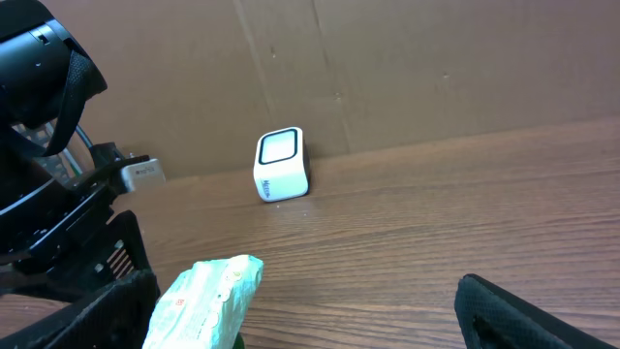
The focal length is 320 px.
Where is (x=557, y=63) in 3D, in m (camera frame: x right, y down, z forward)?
(0.385, -0.169, 0.479)

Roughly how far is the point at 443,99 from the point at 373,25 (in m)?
0.176

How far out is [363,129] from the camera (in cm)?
61.9

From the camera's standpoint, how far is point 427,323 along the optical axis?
0.272 metres

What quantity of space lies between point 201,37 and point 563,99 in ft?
2.145

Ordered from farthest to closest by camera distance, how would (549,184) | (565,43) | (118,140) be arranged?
(118,140) → (565,43) → (549,184)

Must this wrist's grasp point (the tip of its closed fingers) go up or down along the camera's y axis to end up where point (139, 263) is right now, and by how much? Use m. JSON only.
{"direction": "down", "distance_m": 0.037}

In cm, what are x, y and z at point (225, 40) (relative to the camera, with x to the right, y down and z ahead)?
(-16.1, -26.1, 61.4)

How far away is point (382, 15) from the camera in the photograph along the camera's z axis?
0.515m

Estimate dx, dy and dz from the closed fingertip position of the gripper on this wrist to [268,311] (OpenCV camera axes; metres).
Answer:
(-0.041, 0.112, 0.239)

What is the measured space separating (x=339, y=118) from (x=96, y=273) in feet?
1.615

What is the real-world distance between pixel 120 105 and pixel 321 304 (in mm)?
724

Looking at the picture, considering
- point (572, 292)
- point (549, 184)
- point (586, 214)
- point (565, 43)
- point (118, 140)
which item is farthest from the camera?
point (118, 140)

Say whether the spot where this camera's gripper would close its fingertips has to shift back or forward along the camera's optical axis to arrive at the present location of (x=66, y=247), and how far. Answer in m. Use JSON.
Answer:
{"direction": "forward", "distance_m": 0.103}

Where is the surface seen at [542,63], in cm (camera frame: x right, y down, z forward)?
(36.6, -17.1, 48.5)

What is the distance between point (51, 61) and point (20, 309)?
47.2 centimetres

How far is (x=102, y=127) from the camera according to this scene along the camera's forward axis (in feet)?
2.714

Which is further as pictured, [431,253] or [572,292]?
[431,253]

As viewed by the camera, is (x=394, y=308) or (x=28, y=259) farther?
(x=394, y=308)

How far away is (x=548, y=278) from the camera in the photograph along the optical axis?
0.276 metres

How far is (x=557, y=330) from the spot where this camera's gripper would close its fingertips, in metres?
0.060

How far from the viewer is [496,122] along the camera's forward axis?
0.543 m

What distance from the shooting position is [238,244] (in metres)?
0.463

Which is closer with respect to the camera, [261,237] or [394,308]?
[394,308]

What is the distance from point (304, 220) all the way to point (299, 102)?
26.6 cm

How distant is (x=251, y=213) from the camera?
53.8 centimetres

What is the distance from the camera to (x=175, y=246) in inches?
20.02
